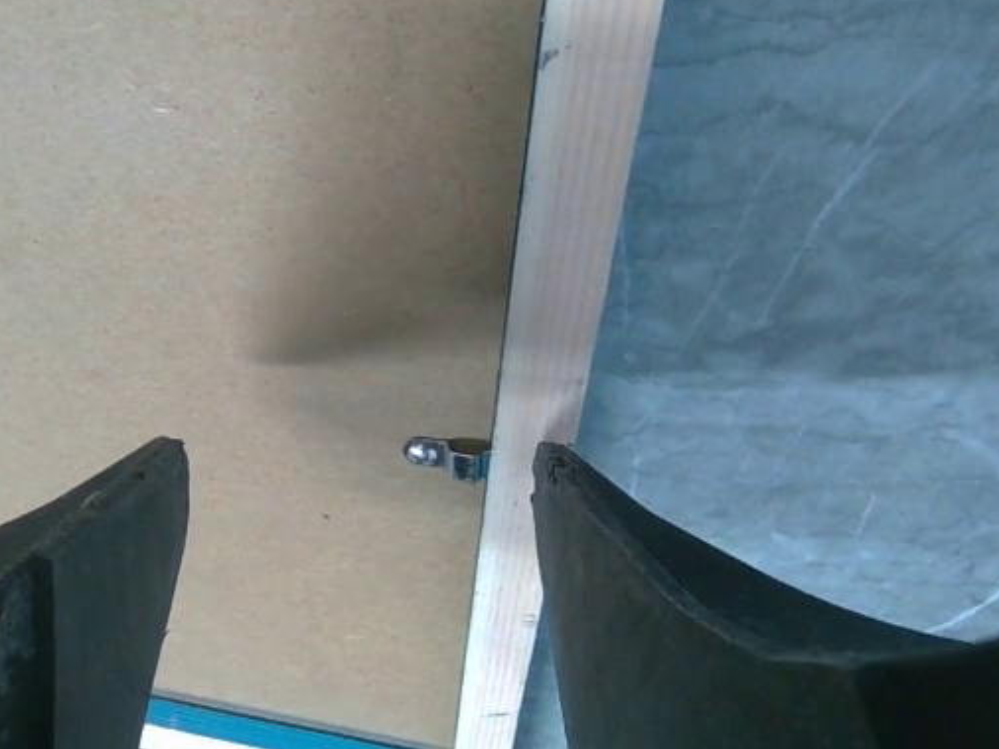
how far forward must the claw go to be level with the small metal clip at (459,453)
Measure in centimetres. 1.7cm
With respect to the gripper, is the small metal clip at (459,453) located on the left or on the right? Right
